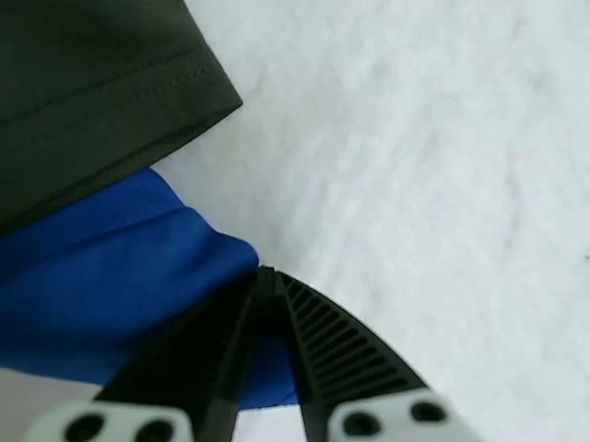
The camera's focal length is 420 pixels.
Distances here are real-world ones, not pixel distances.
1. How far from the point at [181, 326] is the point at [456, 126]?
About 9.3 centimetres.
2. camera to the point at [465, 354] distance pls
About 13.3 centimetres.
3. closest to cam between the point at [181, 326] and the point at [488, 156]?
The point at [181, 326].
